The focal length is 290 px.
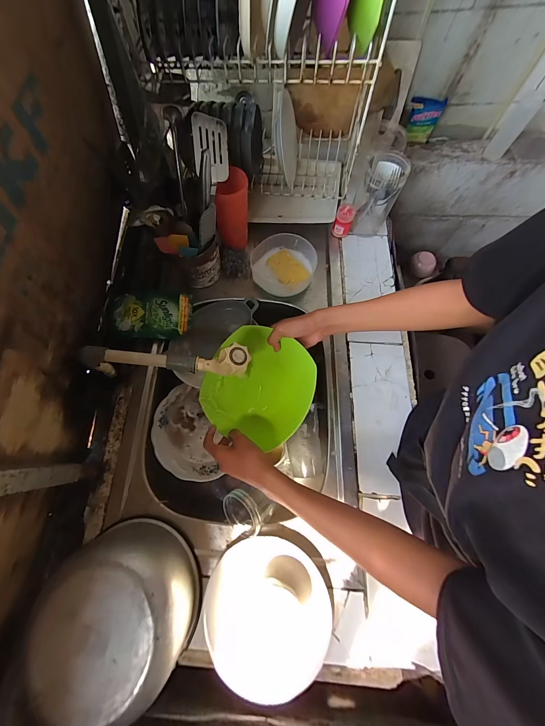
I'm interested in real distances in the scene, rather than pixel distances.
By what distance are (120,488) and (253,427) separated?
284 millimetres

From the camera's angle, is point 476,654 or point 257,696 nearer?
point 476,654

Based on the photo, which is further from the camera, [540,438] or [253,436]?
[253,436]

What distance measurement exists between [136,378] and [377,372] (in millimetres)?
531

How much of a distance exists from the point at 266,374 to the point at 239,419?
0.337ft

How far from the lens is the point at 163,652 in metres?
0.395

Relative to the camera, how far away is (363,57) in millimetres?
440

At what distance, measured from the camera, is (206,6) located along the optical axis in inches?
20.62

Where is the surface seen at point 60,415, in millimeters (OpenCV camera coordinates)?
(-381, 87, 494)

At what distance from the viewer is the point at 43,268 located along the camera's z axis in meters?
0.417

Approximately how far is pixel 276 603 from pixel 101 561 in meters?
0.286

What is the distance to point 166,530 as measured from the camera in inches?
20.56

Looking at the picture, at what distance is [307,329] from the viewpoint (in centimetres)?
52.4

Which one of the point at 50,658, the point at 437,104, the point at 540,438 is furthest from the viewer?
the point at 437,104

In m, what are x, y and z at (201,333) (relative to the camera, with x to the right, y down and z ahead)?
(-0.178, -0.081, 0.683)

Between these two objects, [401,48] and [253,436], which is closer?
[253,436]

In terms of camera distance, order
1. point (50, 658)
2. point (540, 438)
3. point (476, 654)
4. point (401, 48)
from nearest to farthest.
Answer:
1. point (540, 438)
2. point (476, 654)
3. point (50, 658)
4. point (401, 48)

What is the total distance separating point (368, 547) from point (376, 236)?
0.680m

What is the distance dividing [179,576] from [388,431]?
44.2cm

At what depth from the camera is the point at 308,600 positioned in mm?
516

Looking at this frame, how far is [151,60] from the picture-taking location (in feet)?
1.529

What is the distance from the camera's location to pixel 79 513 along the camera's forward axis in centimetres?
56.2

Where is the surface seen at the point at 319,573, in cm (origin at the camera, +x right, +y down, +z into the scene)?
(7.2, 34.1, 52.3)
